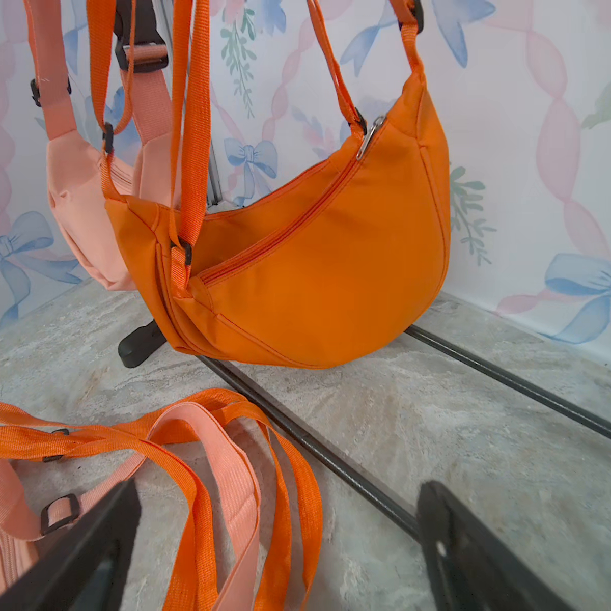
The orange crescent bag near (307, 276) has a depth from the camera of thirty-three centimetres.
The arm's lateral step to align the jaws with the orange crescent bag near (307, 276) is two centimetres to the right.
